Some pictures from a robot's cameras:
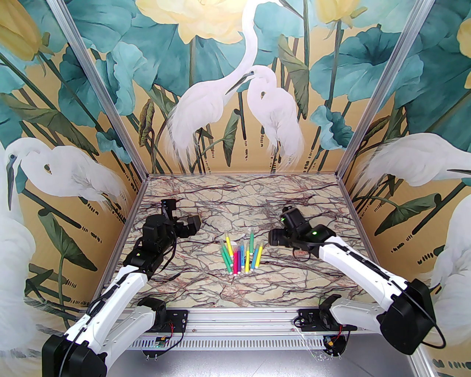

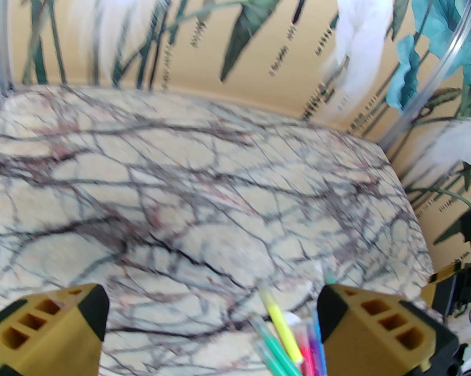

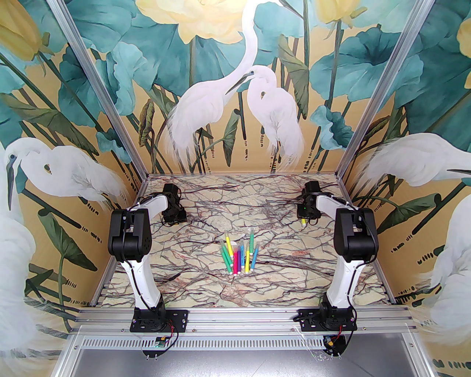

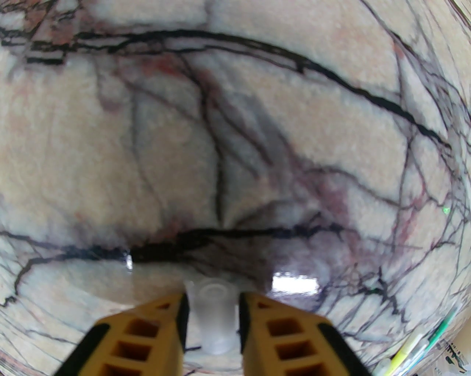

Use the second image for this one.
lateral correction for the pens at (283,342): Right
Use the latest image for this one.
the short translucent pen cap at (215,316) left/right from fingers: Right: 0.2 inches
